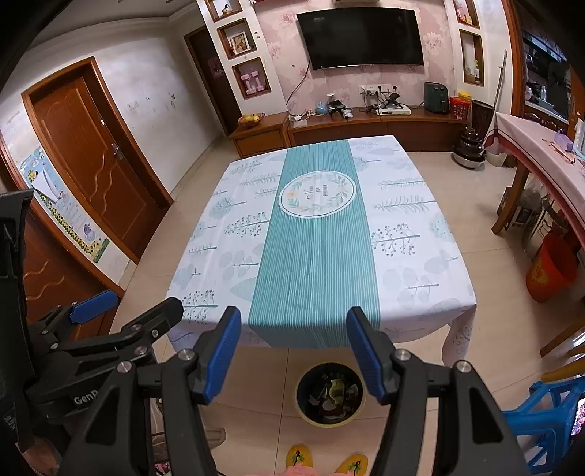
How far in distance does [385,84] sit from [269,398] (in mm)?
2580

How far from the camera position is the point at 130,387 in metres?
0.05

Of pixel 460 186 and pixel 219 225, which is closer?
pixel 219 225

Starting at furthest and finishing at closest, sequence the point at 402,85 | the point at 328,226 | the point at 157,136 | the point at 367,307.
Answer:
the point at 157,136
the point at 402,85
the point at 328,226
the point at 367,307

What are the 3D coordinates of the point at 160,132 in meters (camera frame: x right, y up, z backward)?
(-1.575, 1.416, -2.028)

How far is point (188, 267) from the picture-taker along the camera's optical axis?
1.691 feet

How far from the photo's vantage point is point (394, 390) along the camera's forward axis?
0.06 metres

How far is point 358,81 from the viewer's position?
1.60 m

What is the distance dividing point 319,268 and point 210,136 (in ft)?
11.46

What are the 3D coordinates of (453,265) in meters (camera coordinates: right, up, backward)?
(0.298, -0.024, -0.340)

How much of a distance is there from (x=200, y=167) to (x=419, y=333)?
10.081 feet

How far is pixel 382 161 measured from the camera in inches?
23.24

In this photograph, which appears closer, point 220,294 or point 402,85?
point 220,294

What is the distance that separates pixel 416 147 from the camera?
1.69m

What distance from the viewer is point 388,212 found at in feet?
1.52

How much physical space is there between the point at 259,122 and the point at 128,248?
163.6 centimetres

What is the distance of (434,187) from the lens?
4.533 ft
